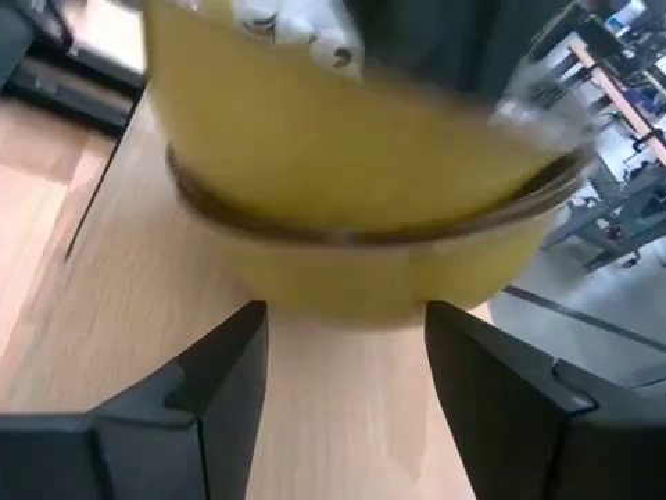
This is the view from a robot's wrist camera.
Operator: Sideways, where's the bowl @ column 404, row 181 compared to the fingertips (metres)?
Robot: 0.010 metres to the right
